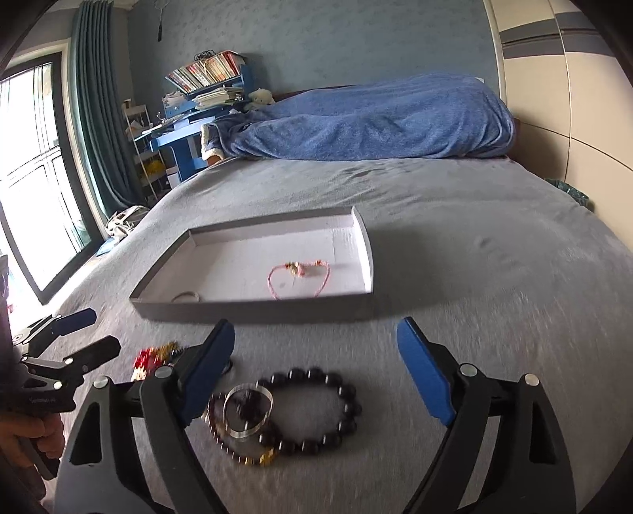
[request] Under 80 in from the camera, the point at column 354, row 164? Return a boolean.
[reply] True
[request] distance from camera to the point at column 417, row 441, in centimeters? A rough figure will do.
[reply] 12 cm.
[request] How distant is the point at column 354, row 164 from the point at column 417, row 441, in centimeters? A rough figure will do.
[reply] That's roughly 81 cm.
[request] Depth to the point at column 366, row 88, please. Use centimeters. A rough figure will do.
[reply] I'd say 97 cm.
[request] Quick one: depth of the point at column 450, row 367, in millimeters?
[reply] Around 72 mm.
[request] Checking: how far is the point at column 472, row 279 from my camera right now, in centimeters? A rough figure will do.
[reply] Estimated at 24 cm.
